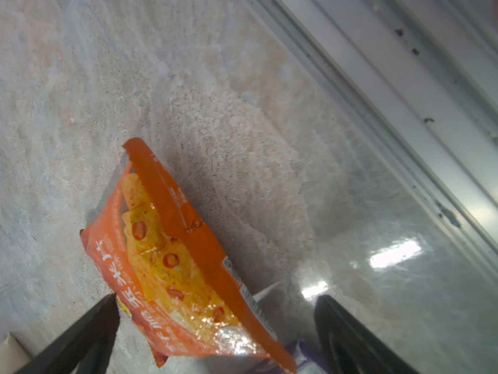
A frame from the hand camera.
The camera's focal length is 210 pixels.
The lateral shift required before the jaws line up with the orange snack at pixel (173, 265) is 2.6 centimeters left.
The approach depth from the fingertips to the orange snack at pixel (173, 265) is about 2.0 centimeters.
